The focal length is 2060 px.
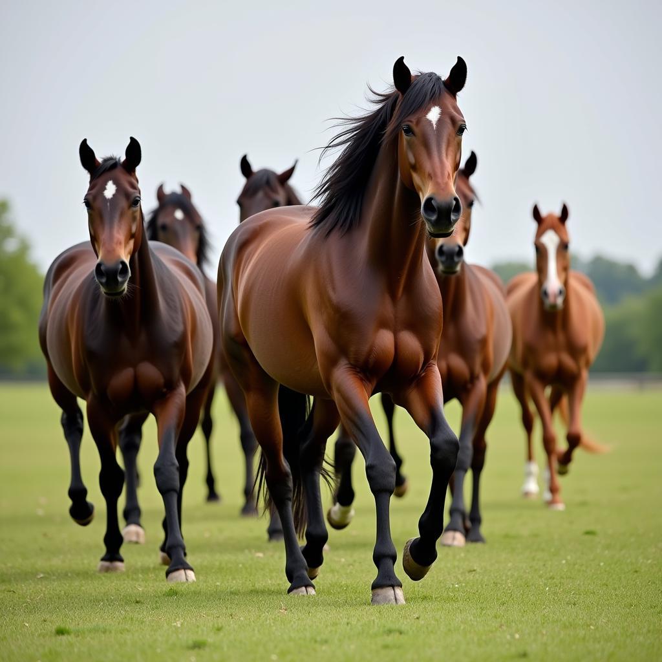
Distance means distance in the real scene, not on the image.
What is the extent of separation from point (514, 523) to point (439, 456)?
11304mm

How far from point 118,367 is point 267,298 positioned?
197cm

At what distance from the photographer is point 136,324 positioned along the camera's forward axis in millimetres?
15625

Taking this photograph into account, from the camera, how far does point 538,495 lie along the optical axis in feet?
98.1

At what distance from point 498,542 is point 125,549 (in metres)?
3.57

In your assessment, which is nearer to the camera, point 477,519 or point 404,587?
point 404,587

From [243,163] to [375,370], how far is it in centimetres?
1007

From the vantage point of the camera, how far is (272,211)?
55.2 feet

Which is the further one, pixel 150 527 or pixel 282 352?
pixel 150 527

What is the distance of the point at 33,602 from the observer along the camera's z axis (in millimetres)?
12984

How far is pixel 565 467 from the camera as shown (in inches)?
1040

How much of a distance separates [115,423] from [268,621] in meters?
5.42

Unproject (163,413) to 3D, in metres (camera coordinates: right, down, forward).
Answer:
(-1.27, 0.62, 15.59)

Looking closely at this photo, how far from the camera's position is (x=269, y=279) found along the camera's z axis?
1413cm

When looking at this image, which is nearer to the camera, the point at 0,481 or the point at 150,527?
the point at 150,527

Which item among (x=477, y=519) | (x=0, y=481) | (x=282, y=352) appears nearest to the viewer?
(x=282, y=352)

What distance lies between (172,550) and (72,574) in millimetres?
1283

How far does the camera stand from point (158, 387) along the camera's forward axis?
1558 centimetres

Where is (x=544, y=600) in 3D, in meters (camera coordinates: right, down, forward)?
(1.27, 1.60, 12.23)

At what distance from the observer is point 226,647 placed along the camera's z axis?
9.43 meters

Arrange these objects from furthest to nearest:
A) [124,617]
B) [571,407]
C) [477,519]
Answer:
1. [571,407]
2. [477,519]
3. [124,617]

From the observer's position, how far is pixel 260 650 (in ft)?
30.5

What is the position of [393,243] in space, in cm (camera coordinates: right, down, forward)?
(37, -52, 1216)
